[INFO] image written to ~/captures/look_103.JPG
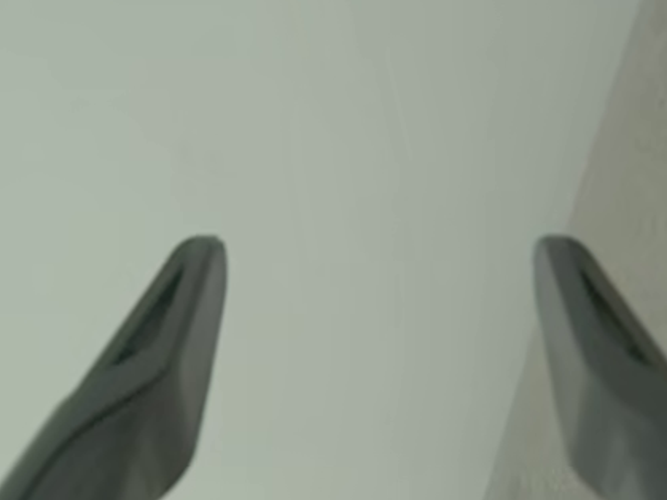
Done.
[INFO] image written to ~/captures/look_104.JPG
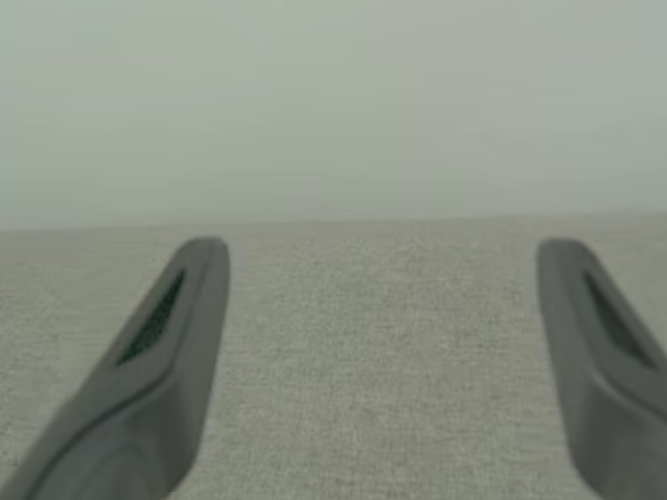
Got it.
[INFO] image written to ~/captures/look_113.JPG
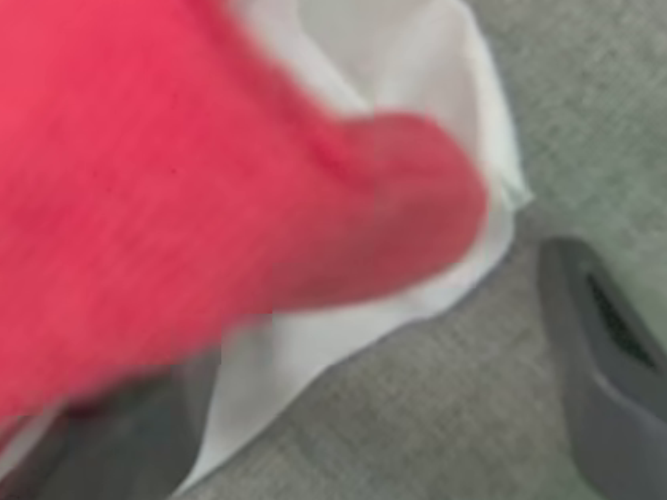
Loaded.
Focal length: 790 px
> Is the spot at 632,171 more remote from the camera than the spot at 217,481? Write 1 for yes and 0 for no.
0
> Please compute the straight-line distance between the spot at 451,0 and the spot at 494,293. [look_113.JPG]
36mm
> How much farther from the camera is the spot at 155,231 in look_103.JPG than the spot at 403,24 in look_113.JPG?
624mm
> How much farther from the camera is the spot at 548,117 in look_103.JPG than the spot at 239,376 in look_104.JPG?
251mm
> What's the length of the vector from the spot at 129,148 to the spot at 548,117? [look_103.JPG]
351mm
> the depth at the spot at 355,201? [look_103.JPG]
682mm
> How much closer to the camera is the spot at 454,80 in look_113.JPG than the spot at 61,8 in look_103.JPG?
509mm
